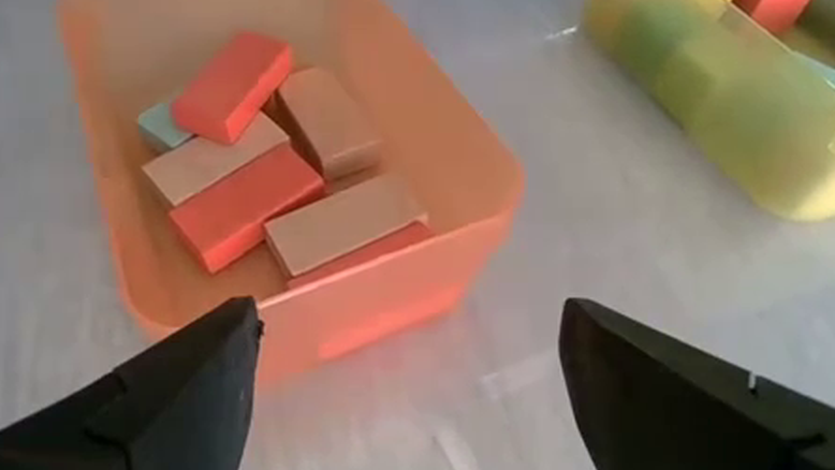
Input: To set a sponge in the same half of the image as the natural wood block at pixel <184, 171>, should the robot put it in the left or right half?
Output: Left.
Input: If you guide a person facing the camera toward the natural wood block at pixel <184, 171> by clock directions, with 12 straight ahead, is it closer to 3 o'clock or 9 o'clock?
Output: 3 o'clock.
